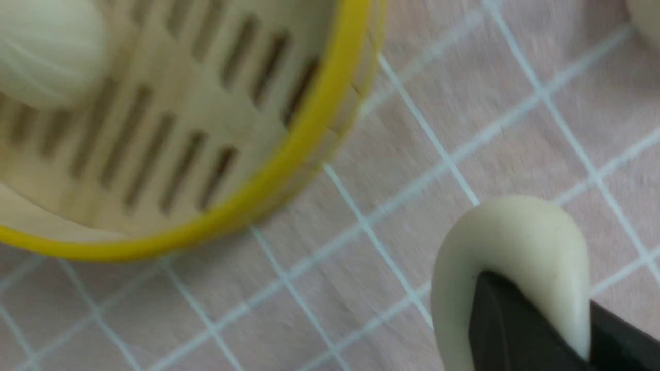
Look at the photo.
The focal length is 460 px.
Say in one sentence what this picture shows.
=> A dark gripper holds a smooth, pale cream object above a patterned surface, next to a slotted basket.
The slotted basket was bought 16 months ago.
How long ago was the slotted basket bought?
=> It was bought 16 months ago.
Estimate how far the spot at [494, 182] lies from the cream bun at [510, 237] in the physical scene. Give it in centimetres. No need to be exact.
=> about 11 cm
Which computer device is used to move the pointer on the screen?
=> A mouse
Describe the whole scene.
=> A cream slotted basket with a yellow rim sits at the upper left with a pale, rounded object inside it. At the lower right, a dark gripper holds a smooth cream-colored object, and part of another pale object shows at the top right. Everything is over a brownish-grey surface crossed by light lines.
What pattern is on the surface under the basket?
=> It has a grid of pale crossing lines.
